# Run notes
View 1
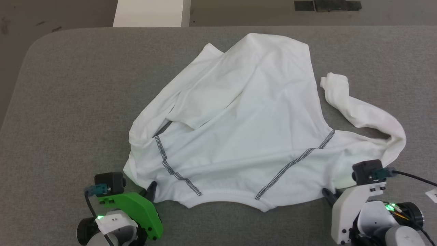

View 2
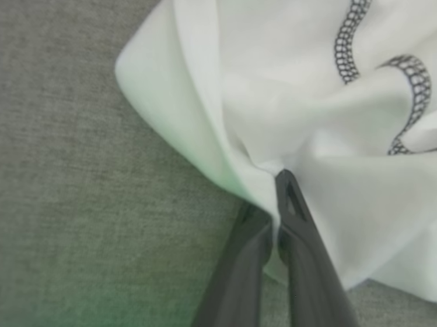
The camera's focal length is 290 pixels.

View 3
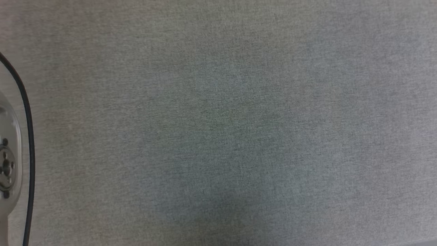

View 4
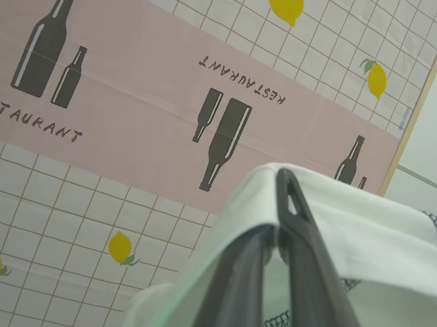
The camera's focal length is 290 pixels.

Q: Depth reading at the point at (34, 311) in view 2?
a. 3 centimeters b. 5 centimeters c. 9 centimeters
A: c
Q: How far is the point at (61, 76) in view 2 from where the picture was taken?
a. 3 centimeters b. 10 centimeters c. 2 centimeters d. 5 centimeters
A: b
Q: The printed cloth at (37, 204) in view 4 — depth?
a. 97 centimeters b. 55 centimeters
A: b
